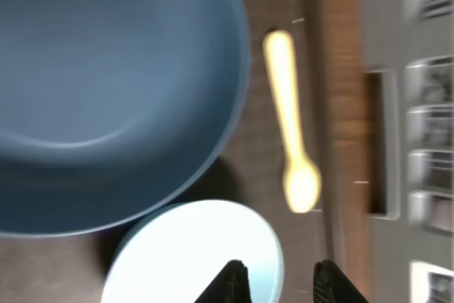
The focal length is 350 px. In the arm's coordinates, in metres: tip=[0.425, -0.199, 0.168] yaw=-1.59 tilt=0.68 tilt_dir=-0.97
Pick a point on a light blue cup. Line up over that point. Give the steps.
Light blue cup: at (201, 234)
Where the gripper would land: (156, 197)
Offset right in the picture ≈ 0.042 m
Offset up in the picture ≈ -0.039 m
Picture right, in the arm's axes = (cos(yaw), sin(yaw)) = (cos(-1.59), sin(-1.59)) = (-0.019, -1.000)
Picture up, in the arm's axes = (-sin(yaw), cos(yaw)) = (1.000, -0.019)
Move = offset right * picture right + offset up * picture up = 0.042 * (-0.019, -1.000) + (-0.039) * (1.000, -0.019) = (-0.040, -0.041) m
Goal = tip + move = (0.425, -0.199) + (-0.040, -0.041) = (0.385, -0.240) m
Length of the move = sqrt((-0.040)^2 + (-0.041)^2) = 0.057 m
Lined up before moving (within 0.02 m)? 0.057 >= 0.02, so no
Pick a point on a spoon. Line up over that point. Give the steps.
Spoon: at (301, 181)
Where the gripper would land: (156, 197)
Offset right in the picture ≈ 0.139 m
Offset up in the picture ≈ -0.007 m, ignoring height (the point only appears above the landing spot because of the viewpoint)
Picture right, in the arm's axes = (cos(yaw), sin(yaw)) = (cos(-1.59), sin(-1.59)) = (-0.019, -1.000)
Picture up, in the arm's axes = (-sin(yaw), cos(yaw)) = (1.000, -0.019)
Move = offset right * picture right + offset up * picture up = 0.139 * (-0.019, -1.000) + (-0.007) * (1.000, -0.019) = (-0.010, -0.139) m
Goal = tip + move = (0.425, -0.199) + (-0.010, -0.139) = (0.415, -0.338) m
Length of the move = sqrt((-0.010)^2 + (-0.139)^2) = 0.139 m
Lined up before moving (within 0.02 m)? 0.139 >= 0.02, so no
